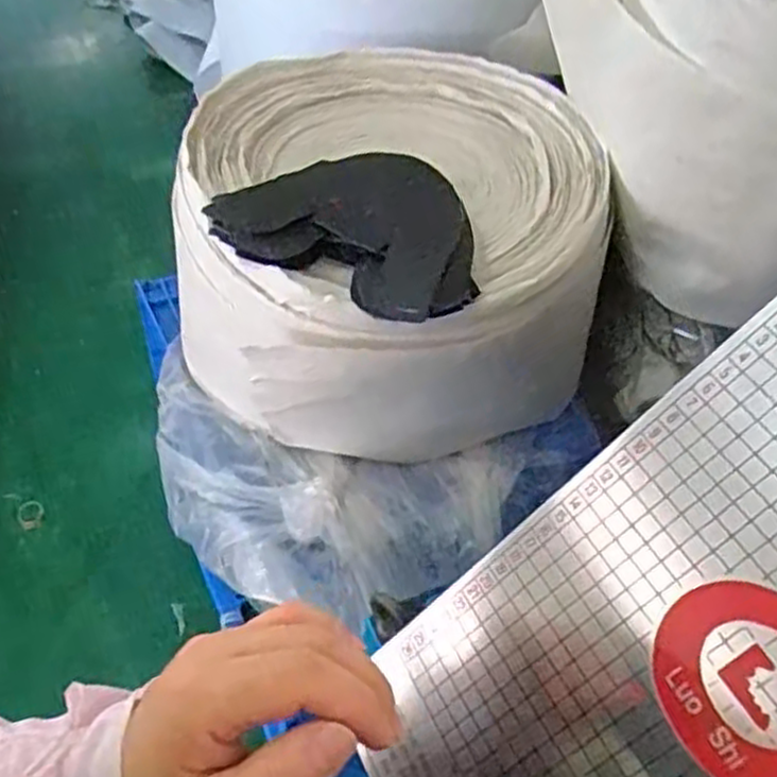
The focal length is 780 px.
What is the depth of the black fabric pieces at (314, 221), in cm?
69.3
